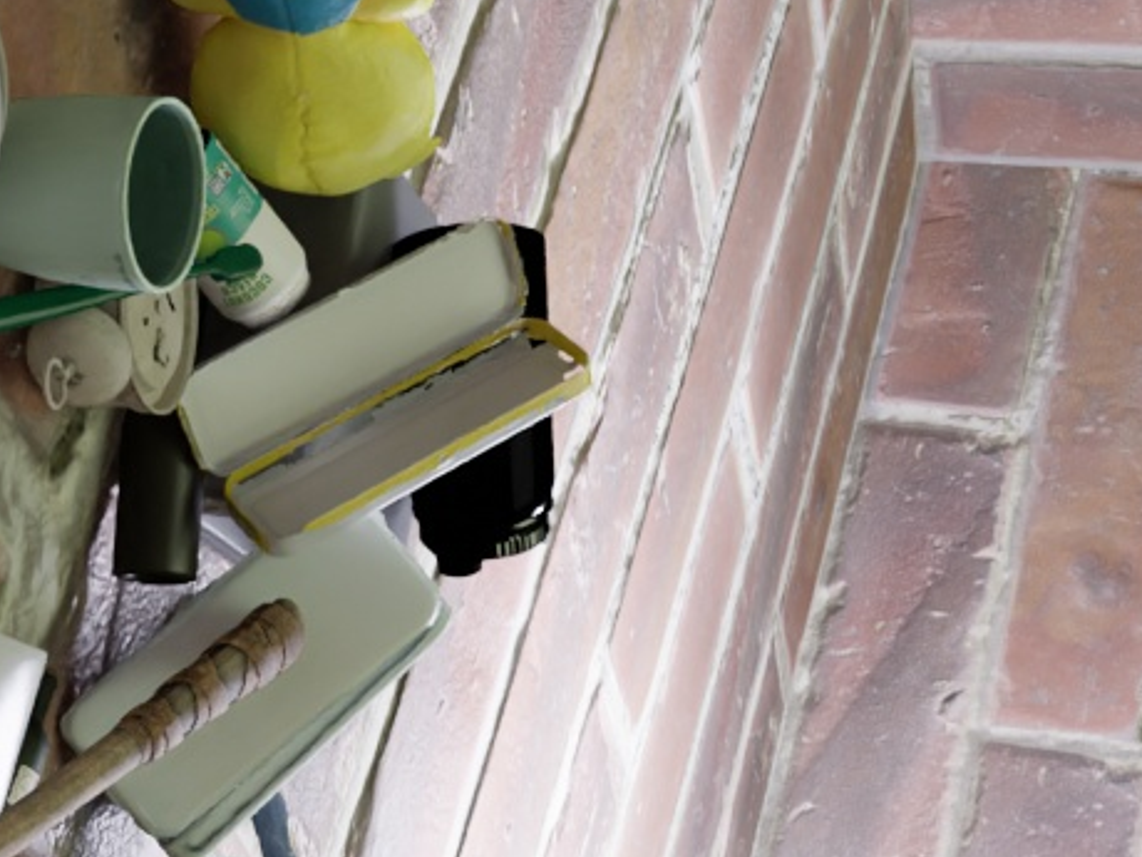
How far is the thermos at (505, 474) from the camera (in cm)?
130.9
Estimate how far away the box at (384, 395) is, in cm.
119.1
